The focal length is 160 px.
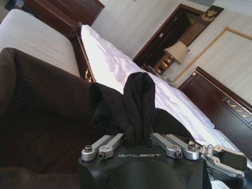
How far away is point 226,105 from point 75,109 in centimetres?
236.3

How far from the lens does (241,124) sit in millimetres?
2053

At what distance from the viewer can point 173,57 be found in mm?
2913

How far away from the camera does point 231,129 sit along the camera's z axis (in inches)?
83.67

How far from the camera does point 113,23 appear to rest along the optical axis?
3416 millimetres

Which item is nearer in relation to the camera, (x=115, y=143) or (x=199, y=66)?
(x=115, y=143)

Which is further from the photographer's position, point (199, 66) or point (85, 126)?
point (199, 66)

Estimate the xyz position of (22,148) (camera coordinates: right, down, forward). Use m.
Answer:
(-0.259, 0.129, 0.385)

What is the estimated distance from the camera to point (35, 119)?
45.9cm

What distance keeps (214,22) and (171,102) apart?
89.91 inches

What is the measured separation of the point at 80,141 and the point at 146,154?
444 mm

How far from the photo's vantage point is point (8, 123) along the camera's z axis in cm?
40.4

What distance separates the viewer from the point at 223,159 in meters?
0.24

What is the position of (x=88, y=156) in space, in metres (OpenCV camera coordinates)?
(-0.029, 0.045, 0.117)

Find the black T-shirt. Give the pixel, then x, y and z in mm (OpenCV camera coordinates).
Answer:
(136, 106), at (11, 11, 176)

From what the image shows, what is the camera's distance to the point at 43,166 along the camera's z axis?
1.260 ft

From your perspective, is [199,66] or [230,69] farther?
[199,66]

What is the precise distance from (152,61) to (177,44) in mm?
1236
